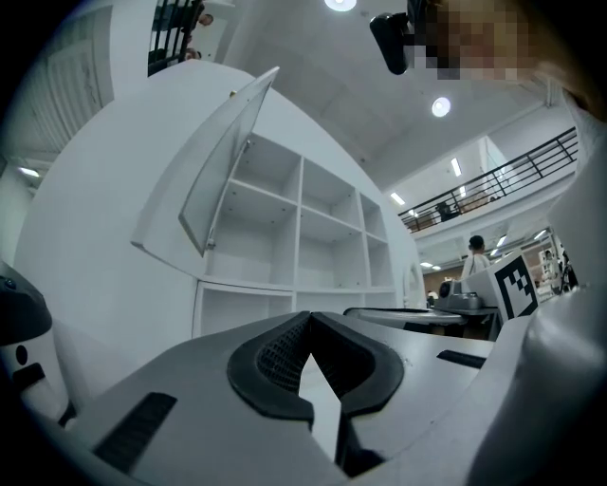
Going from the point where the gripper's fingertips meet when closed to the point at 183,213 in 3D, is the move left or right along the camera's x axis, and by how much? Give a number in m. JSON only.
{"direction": "left", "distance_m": 0.147}

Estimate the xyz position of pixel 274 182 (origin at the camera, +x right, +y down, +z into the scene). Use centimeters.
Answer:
(-19.1, -34.9, 79.1)

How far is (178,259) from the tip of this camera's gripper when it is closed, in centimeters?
17.9

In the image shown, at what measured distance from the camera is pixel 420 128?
2.976 m

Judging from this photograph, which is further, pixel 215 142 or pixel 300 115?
pixel 300 115

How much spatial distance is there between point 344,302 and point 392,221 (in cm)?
140.5

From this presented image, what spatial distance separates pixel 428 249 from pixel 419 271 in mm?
2254

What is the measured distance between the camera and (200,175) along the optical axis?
0.150 meters

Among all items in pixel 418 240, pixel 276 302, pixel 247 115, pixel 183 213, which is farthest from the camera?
pixel 418 240

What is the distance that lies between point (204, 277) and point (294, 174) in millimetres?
603

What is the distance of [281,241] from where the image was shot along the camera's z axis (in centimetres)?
61.1

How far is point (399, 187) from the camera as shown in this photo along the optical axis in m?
4.069

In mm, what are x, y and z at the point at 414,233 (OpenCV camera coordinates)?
(2988, -230, 3428)

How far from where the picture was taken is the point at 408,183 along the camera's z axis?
3885 mm

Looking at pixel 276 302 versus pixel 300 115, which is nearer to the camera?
pixel 276 302

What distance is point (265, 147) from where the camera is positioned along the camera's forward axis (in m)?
0.602

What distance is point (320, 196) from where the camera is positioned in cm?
92.3

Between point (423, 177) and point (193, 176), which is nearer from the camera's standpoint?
point (193, 176)

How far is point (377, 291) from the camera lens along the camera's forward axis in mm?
675

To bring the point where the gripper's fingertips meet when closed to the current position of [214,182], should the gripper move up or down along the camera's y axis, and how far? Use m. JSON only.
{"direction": "up", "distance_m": 0.171}

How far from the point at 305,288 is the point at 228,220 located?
45.3cm

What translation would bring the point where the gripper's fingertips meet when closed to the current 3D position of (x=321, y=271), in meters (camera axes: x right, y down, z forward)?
(0.077, 0.113, 0.704)

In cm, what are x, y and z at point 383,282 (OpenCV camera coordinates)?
(49.1, 25.9, 83.9)

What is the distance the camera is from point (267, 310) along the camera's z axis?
0.582 meters

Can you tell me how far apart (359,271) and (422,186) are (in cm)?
519.0

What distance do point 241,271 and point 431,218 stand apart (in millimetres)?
4543

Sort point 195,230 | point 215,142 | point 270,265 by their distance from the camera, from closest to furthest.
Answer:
point 215,142
point 195,230
point 270,265
